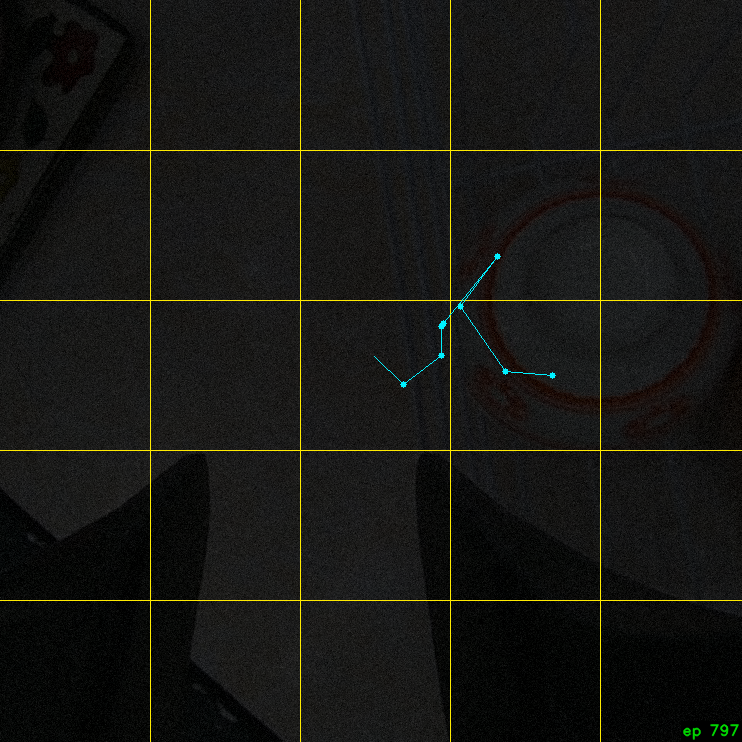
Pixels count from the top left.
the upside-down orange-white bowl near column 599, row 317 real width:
0.094 m
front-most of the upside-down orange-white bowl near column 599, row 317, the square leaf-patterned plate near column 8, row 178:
the upside-down orange-white bowl
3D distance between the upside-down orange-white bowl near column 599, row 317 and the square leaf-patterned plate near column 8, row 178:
0.337 m
